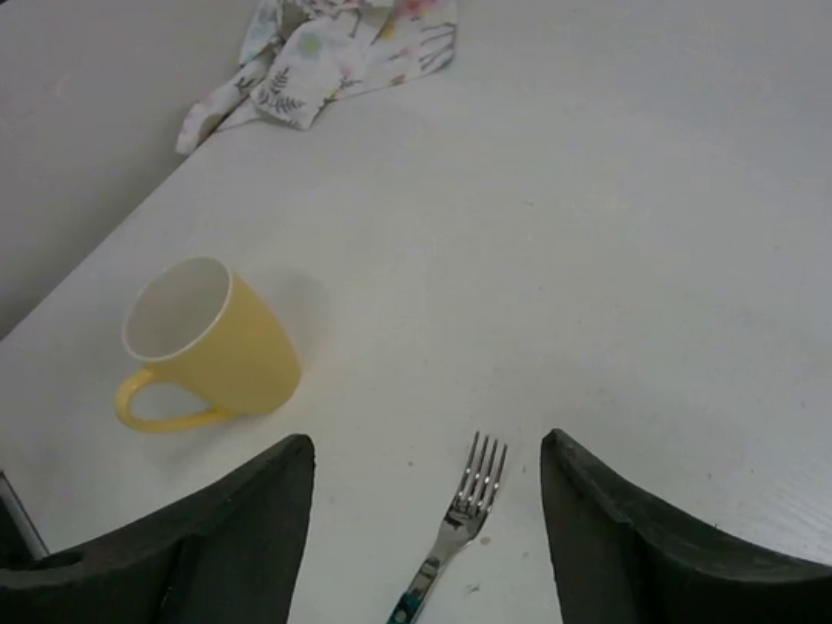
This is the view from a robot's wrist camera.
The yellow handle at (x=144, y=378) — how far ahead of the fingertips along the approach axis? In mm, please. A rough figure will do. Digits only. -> 152
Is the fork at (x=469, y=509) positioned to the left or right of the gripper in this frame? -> right
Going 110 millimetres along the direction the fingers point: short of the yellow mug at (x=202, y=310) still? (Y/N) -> Y
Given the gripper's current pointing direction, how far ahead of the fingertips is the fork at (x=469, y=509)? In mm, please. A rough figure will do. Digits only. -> 84
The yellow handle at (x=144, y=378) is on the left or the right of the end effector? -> left
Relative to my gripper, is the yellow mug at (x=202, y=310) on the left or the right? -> left
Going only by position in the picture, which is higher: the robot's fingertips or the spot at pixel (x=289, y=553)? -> the robot's fingertips
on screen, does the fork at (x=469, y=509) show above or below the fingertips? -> below
